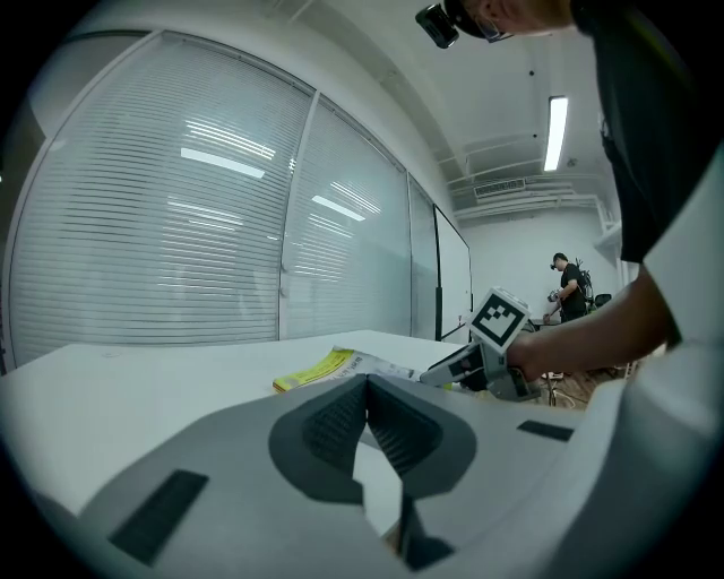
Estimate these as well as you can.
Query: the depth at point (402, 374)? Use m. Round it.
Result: 0.30 metres
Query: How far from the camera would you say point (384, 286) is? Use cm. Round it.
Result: 113 centimetres
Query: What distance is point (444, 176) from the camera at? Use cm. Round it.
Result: 261 centimetres
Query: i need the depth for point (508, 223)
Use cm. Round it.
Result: 249 centimetres
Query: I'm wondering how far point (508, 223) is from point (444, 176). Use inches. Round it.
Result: 59 inches
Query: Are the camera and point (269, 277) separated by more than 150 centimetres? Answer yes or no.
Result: no
